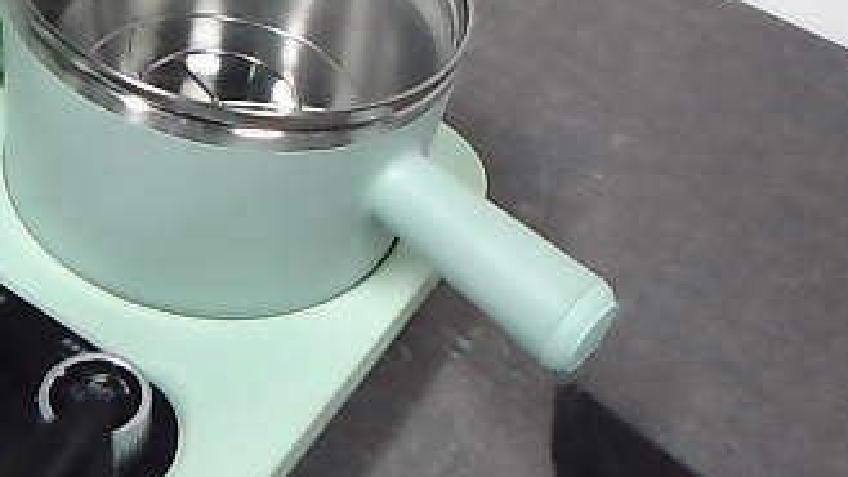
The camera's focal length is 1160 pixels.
### Looking at the picture, what's the actual width of the straight handle? Roughly is fine.
3 cm.

### How far does the camera sit from the straight handle? Roughly is fine.
35 cm.

### Tell me how long the straight handle is, end to end. Roughly is fine.
8 cm.

